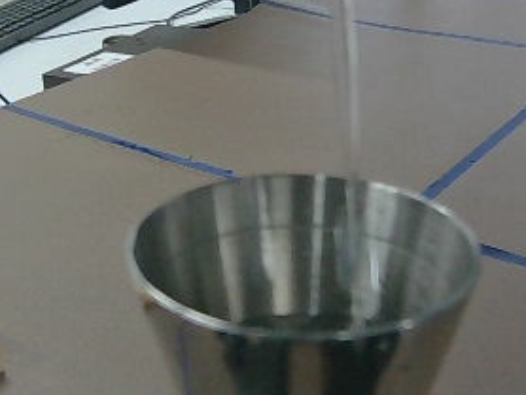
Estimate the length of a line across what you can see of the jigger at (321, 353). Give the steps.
Real size ≈ 3.7 cm
Endpoints: (163, 353), (445, 353)
Size in pixels = 445 - 163 = 282 px
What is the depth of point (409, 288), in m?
0.136
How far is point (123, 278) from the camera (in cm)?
51.5
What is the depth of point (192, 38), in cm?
98.9
